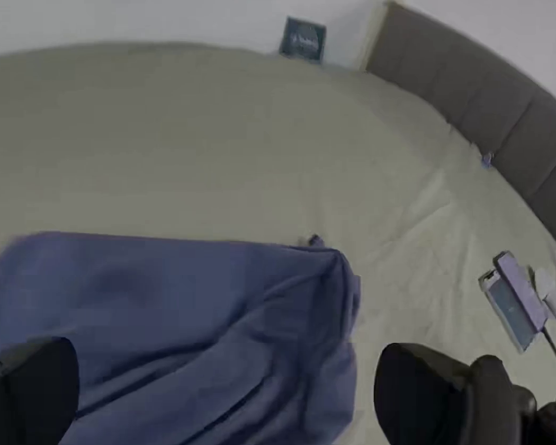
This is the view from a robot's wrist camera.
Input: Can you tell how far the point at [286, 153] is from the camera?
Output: 45.9cm.
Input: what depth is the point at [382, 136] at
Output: 62.0cm.
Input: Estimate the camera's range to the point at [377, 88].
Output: 88.6cm.
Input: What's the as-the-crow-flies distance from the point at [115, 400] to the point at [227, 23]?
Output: 100.1cm.
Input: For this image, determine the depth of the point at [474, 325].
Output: 35.8cm.
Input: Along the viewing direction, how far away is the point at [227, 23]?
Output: 81.1cm.
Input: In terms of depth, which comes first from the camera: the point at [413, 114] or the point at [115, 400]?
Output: The point at [115, 400].
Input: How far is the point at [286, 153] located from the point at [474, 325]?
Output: 38.1cm.
